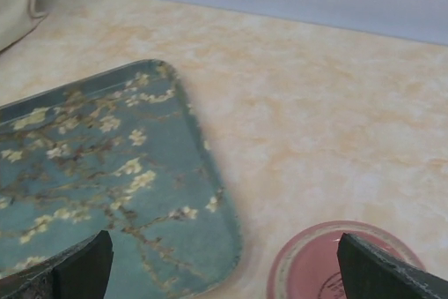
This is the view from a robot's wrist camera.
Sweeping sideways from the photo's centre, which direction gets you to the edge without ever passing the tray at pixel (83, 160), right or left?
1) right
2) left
1)
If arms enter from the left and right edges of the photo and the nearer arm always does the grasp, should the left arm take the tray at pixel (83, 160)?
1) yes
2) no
1)
